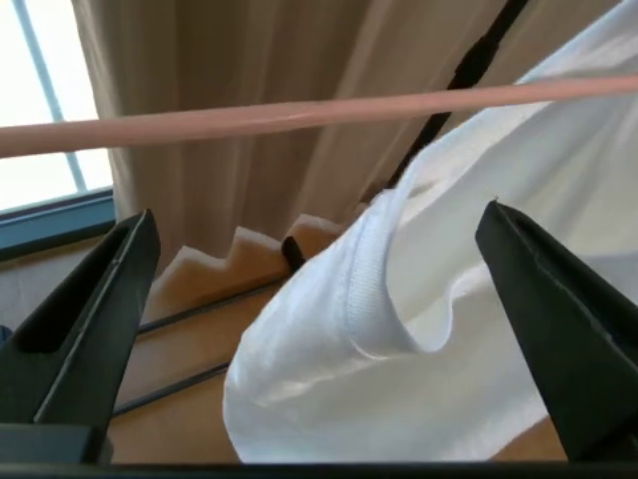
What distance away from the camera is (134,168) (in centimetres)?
71.0

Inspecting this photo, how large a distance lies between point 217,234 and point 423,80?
0.57m

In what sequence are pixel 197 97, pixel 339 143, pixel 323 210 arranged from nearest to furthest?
pixel 197 97, pixel 339 143, pixel 323 210

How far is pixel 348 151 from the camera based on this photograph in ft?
3.14

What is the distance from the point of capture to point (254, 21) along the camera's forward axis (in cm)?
58.8

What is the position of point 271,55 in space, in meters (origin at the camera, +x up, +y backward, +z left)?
(0.282, -0.657, 0.073)

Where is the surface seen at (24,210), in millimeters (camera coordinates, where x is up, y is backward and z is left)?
(75, -1068, 768)

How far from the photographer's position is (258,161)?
895mm

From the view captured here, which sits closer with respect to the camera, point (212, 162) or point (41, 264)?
point (212, 162)

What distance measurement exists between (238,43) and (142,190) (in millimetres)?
331

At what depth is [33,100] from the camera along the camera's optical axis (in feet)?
2.69

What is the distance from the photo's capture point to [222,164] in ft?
2.72

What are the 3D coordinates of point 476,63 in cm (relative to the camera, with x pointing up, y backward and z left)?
(20.4, -51.3, -18.1)

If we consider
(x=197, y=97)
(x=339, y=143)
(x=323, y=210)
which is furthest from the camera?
(x=323, y=210)

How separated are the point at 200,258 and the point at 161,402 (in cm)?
39.0

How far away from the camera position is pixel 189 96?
0.68 metres

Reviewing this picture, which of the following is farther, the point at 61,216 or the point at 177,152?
the point at 61,216

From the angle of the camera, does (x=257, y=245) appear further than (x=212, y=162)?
Yes

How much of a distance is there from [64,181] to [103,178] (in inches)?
3.84

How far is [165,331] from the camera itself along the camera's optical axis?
1.06 meters

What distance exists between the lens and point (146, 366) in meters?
1.01

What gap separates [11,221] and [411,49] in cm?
104.5

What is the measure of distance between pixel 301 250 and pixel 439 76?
0.63 metres
